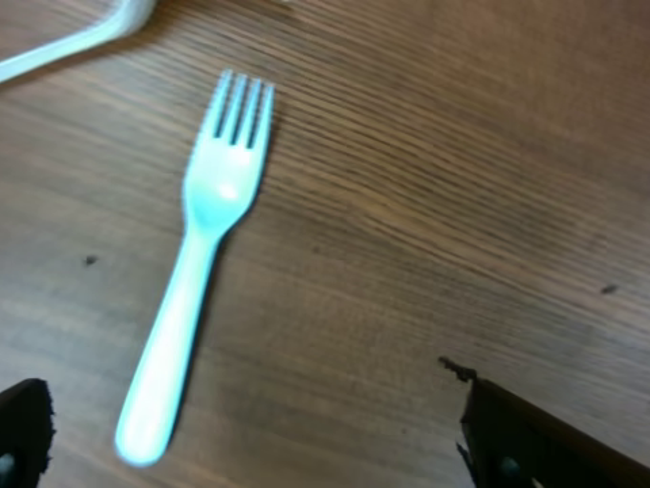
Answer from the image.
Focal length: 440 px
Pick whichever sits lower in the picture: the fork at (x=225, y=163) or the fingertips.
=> the fingertips
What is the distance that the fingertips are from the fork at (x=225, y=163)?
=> ~92 mm
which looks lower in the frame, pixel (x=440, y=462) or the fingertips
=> pixel (x=440, y=462)
